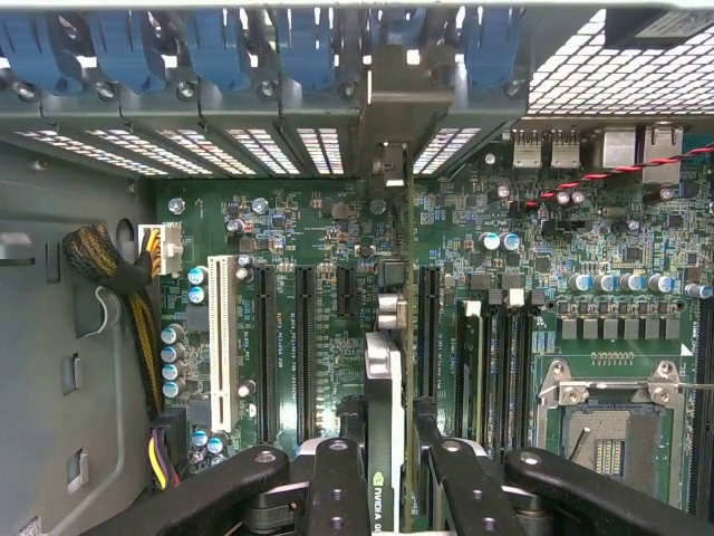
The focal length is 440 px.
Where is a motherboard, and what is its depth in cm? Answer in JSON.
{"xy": [559, 307], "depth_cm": 22.0}
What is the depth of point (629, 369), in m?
0.22
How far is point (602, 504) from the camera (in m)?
0.08
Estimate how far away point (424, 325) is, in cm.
21.9
